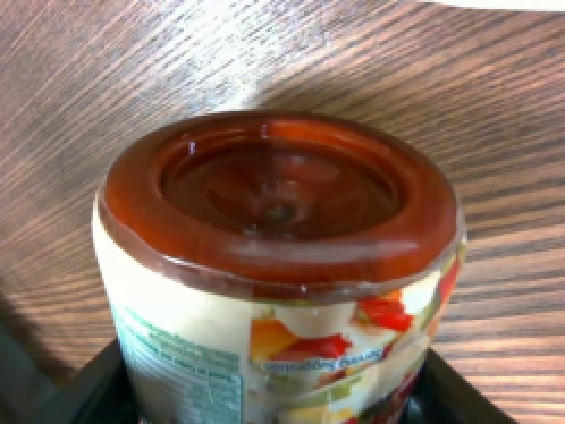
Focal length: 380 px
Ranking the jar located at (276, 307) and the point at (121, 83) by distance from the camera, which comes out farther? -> The point at (121, 83).
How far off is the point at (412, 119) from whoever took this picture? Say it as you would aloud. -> Nine centimetres.
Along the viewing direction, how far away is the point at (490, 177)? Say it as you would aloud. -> Nine centimetres.
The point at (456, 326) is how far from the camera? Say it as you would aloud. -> Twelve centimetres.
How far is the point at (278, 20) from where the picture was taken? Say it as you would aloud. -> Nine centimetres.
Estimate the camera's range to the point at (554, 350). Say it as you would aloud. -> Eleven centimetres.
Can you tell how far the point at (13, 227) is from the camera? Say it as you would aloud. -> Eighteen centimetres.
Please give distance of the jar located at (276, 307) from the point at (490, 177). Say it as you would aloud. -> Seven centimetres.
